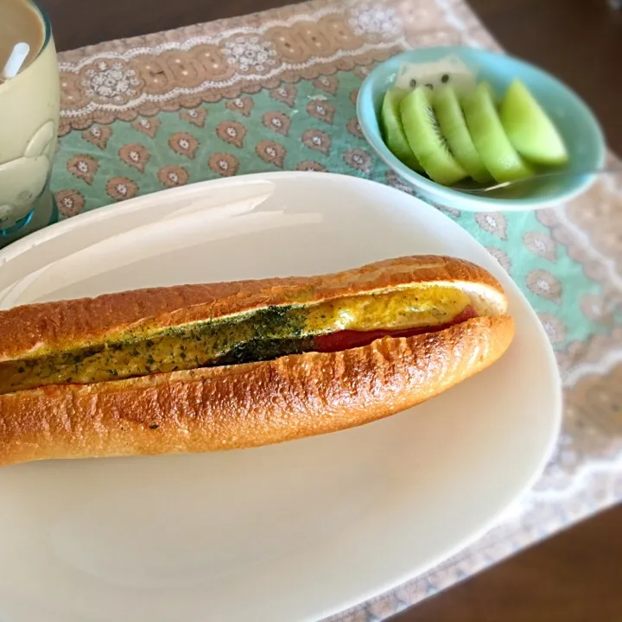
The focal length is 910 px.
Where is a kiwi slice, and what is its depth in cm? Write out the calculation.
Pixel: (491, 136)
Edges: (471, 92), (512, 179)
Apparent size = √((512 − 471)² + (179 − 92)²) = 96 px
True size ≈ 4.1 cm
Distance from the camera = focal length × true size ÷ apparent size = 910 × 4.1 ÷ 96 = 38.9 cm
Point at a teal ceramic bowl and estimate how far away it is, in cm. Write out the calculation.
Pixel: (500, 78)
Edges: (364, 81), (604, 161)
Apparent size = √((604 − 364)² + (161 − 81)²) = 253 px
True size ≈ 11.2 cm
Distance from the camera = focal length × true size ÷ apparent size = 910 × 11.2 ÷ 253 = 40.3 cm
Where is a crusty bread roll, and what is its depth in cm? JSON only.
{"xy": [201, 385], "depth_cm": 30.3}
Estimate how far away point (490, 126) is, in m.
0.386
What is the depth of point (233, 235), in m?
0.363
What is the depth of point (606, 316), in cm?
37.2
